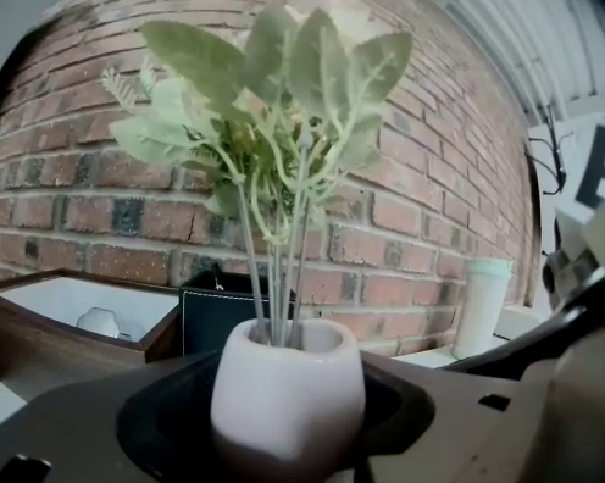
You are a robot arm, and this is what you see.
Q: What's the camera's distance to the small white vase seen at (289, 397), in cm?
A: 4.6 cm.
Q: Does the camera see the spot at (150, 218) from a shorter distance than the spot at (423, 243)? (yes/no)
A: Yes.
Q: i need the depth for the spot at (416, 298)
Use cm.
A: 30.2 cm.
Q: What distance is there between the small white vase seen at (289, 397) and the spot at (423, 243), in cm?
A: 34.3 cm.
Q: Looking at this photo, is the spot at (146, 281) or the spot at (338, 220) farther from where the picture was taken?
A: The spot at (338, 220).
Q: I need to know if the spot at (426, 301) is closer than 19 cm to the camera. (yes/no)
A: No.
